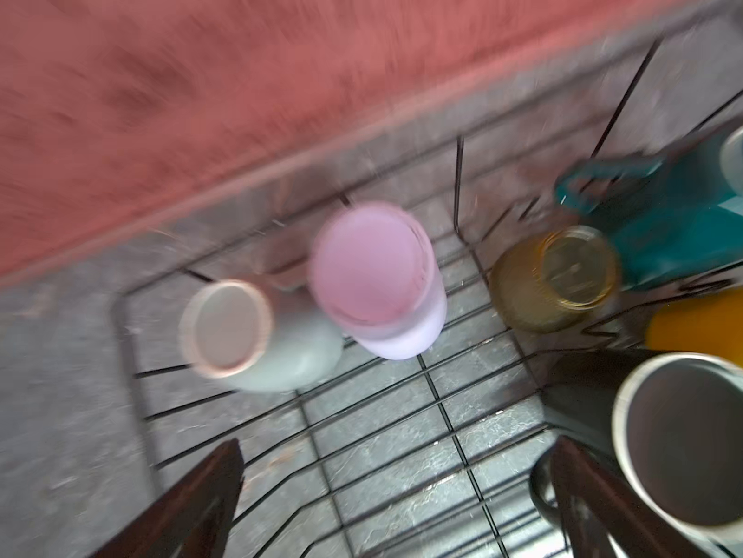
Which side of centre, left or right, is the only one the teal mug is absent from?
left
If this picture were projected onto a screen, which side would the teal mug be on for the audience in front: right or left?
right
